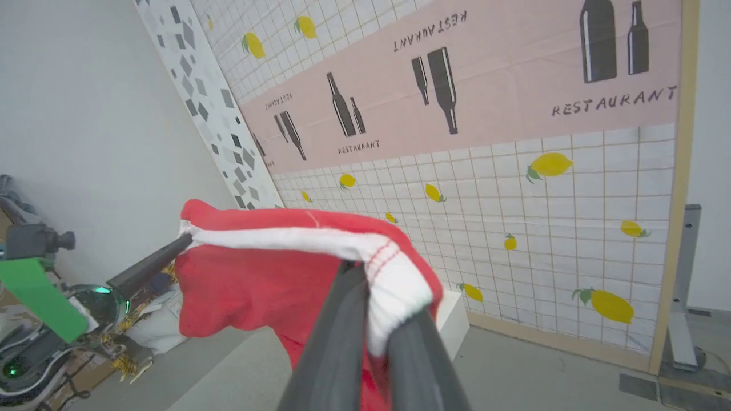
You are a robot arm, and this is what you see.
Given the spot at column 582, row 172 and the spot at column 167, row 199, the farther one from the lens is the spot at column 167, row 199.
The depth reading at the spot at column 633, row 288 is fifty-three centimetres.
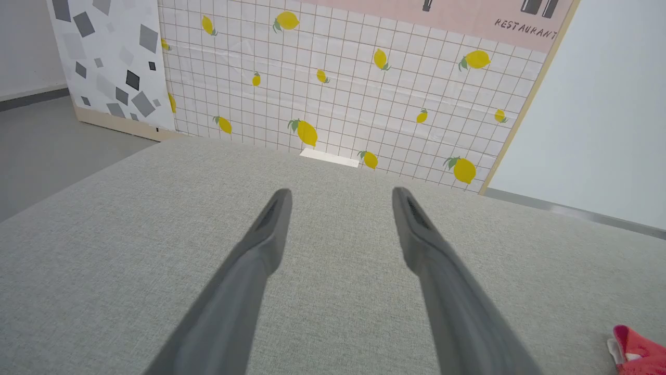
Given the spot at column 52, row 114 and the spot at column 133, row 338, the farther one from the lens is the spot at column 52, row 114.
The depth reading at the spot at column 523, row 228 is thirty-five centimetres.
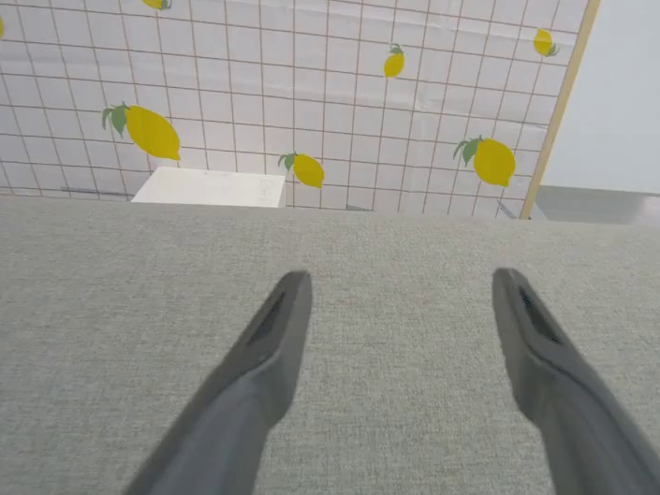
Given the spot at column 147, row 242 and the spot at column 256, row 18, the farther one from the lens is the spot at column 256, row 18.
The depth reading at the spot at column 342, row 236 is twenty-nine centimetres.
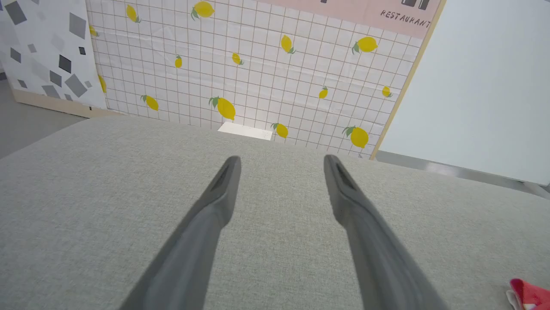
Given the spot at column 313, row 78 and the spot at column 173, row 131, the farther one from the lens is the spot at column 313, row 78.
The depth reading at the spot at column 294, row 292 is eighteen centimetres.
